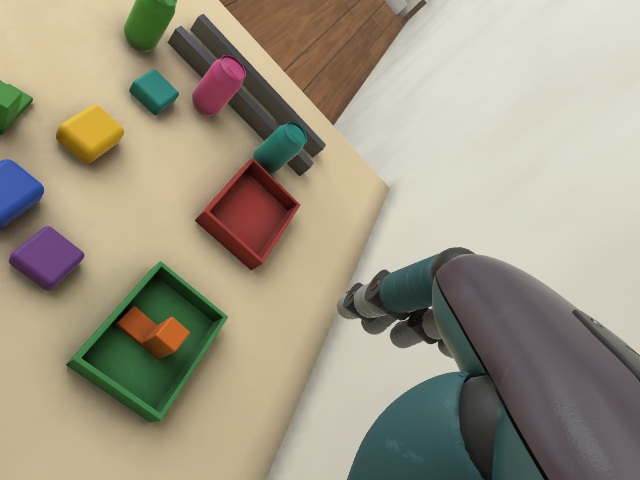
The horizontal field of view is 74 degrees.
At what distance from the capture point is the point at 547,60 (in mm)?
754

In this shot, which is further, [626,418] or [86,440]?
[86,440]

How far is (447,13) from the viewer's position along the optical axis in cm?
208.3

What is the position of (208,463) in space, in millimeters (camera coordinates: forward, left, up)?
(452, 118, -236)

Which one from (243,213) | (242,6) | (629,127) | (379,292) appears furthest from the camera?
(242,6)

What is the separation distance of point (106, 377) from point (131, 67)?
40.7cm

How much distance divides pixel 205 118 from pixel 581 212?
19.56 inches

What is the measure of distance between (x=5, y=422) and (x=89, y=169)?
10.49 inches

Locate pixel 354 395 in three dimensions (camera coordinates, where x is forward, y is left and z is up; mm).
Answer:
(477, -38, -174)

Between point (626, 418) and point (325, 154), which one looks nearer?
point (626, 418)

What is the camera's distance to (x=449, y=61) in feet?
4.303

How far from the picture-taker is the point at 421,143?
94.1 cm

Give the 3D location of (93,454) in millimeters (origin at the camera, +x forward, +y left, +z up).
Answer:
(391, 207, -196)

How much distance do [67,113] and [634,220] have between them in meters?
0.591

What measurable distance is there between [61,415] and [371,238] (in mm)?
524

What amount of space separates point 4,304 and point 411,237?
19.87 inches

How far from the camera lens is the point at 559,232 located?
42.3 centimetres

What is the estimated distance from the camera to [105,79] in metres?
0.544

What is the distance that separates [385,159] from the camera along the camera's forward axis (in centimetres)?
106.0

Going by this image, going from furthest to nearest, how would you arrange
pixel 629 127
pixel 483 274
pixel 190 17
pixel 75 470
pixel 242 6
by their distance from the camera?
1. pixel 242 6
2. pixel 190 17
3. pixel 629 127
4. pixel 75 470
5. pixel 483 274

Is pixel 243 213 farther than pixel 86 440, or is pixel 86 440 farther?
pixel 243 213

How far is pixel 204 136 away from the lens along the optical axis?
2.016 ft

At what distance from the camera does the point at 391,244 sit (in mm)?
686
